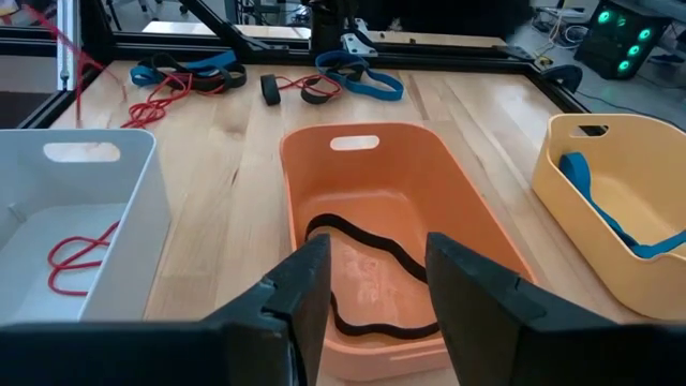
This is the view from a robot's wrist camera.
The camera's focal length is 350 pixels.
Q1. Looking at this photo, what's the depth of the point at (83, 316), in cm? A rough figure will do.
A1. 17 centimetres

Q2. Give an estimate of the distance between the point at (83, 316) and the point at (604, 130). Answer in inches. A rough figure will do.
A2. 19 inches

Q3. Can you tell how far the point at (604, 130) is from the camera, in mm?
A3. 390 millimetres

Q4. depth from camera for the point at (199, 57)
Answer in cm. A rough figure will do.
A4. 56 centimetres

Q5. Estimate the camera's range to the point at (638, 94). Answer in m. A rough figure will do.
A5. 2.65 metres

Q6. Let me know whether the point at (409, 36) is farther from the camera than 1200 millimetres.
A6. no

